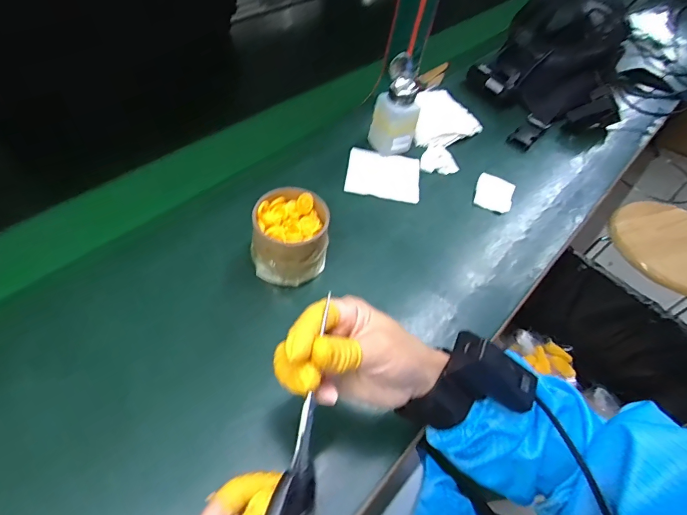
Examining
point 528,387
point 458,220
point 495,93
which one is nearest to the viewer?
point 528,387

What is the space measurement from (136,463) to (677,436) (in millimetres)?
403

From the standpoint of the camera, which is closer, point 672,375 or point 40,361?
point 40,361

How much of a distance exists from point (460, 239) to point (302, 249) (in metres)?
0.227

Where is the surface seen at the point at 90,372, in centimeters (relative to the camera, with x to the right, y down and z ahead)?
(-23.8, 10.8, 36.0)

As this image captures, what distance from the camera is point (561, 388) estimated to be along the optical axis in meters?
0.362

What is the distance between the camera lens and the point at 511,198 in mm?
581

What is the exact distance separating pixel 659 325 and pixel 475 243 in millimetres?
399

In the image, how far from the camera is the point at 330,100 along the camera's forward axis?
0.621 m

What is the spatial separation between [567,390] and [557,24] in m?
0.609

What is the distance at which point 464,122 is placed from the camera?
667 millimetres

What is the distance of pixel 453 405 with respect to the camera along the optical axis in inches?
12.01

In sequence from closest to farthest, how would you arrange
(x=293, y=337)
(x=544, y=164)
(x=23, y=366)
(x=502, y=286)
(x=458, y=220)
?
1. (x=293, y=337)
2. (x=23, y=366)
3. (x=502, y=286)
4. (x=458, y=220)
5. (x=544, y=164)

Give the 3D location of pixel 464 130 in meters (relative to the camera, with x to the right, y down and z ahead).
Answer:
(0.195, -0.206, 0.666)

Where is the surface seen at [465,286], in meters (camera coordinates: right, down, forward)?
(0.143, 0.034, 0.483)

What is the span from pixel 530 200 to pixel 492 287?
17.4 cm

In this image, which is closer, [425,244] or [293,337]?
[293,337]

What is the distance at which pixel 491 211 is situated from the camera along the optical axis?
56.7cm

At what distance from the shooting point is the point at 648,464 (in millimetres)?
278

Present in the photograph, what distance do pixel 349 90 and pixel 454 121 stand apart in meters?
0.184

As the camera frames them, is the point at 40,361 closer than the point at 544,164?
Yes

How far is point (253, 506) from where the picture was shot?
0.244 metres

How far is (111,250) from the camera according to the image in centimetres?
43.7
